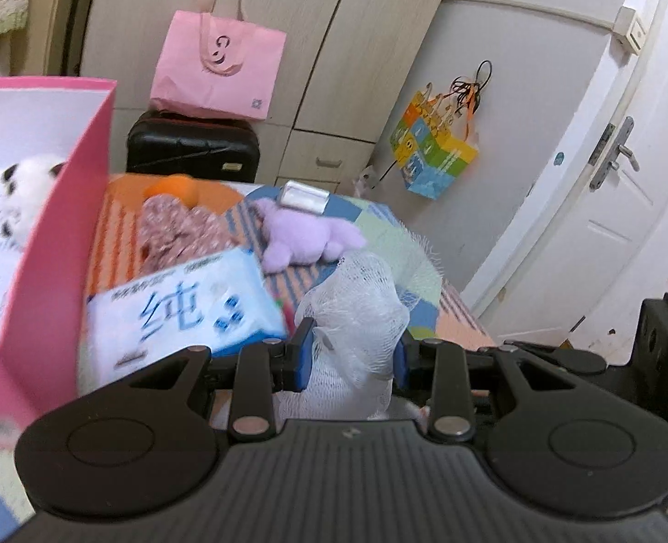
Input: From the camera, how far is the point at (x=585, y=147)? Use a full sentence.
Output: The point at (x=585, y=147) appears at a camera distance of 62 cm.
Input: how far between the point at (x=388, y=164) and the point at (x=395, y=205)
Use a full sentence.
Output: Measured point to point, the point at (x=388, y=164) and the point at (x=395, y=205) are 17 cm apart.
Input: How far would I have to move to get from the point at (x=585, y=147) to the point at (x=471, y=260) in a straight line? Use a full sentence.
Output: Measured point to point, the point at (x=585, y=147) and the point at (x=471, y=260) are 43 cm apart.
